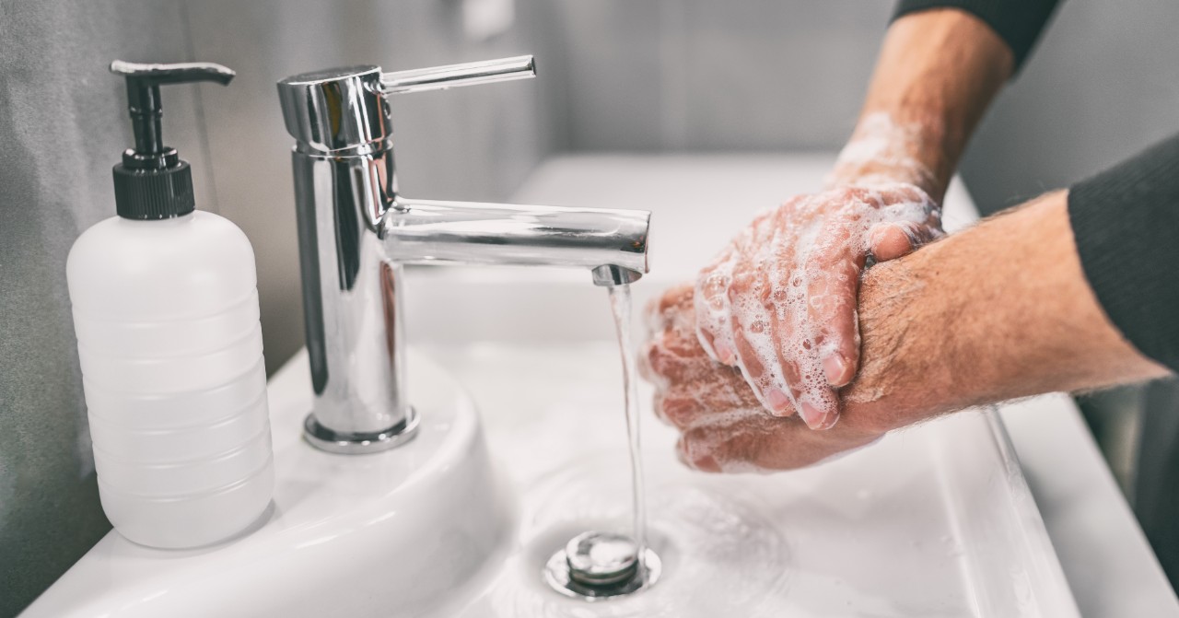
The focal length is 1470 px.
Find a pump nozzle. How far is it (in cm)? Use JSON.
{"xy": [150, 156], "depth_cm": 54.2}
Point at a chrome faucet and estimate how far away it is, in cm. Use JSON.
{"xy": [399, 236], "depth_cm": 62.6}
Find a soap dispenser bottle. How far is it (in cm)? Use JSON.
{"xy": [172, 343], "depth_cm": 54.1}
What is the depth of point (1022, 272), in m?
0.539
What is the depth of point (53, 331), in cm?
58.2
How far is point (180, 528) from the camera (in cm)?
56.7
